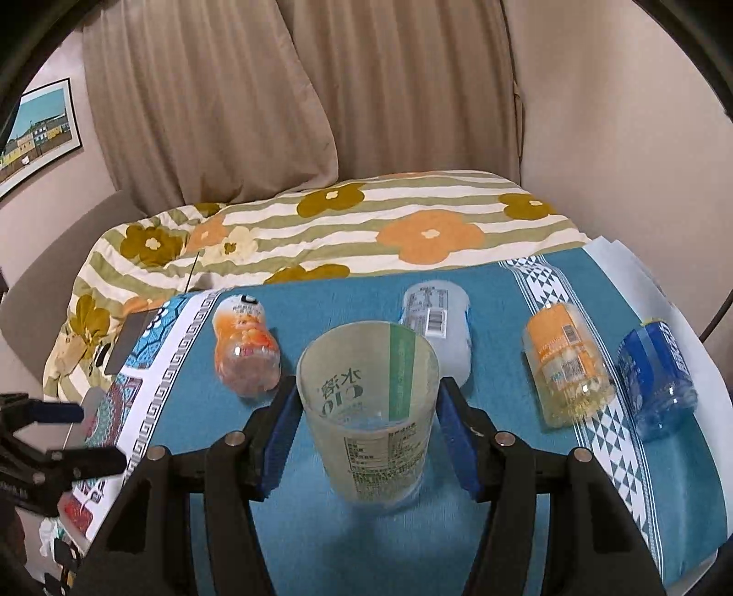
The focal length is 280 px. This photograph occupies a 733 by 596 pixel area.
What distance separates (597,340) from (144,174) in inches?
74.02

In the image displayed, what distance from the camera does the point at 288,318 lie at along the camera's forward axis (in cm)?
30.9

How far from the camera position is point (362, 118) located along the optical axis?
42.71 inches

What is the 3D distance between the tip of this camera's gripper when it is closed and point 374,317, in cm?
16.3

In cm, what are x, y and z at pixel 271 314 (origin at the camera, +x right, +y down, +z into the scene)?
(-11.3, 0.2, 32.0)

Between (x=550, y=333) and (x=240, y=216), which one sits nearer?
(x=550, y=333)

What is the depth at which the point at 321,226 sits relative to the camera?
34.08 inches

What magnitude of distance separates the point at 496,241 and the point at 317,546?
0.734 meters

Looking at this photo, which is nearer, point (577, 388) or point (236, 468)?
point (236, 468)

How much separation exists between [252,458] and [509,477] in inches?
2.73

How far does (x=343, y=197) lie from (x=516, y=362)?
0.914m

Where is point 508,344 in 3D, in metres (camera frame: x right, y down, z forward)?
(0.129, 0.029, 0.234)

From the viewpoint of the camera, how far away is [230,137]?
3.417ft

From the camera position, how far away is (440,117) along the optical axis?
3.511 feet

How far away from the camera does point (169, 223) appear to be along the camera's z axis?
1107 millimetres

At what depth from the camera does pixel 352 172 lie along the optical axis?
1263 millimetres

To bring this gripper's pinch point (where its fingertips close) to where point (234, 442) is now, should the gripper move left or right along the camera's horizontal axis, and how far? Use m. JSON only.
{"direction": "left", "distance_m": 0.040}

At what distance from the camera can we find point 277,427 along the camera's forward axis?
0.080 metres

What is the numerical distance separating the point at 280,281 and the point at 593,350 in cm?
69.0

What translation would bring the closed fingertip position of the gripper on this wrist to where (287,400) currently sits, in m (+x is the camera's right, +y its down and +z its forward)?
(-0.030, -0.005, -0.033)

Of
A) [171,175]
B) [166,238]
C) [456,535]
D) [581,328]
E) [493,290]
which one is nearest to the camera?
[456,535]

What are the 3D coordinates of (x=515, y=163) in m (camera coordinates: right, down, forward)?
(0.730, -0.737, 1.106)

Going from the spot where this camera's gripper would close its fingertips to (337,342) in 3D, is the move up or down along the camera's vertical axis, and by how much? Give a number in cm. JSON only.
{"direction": "up", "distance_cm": 2.2}

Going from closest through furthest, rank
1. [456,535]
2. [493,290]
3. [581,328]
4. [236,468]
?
[236,468] < [456,535] < [581,328] < [493,290]

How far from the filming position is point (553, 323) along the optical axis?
17.5 cm

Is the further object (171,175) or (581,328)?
(171,175)

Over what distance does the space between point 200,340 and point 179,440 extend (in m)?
0.135
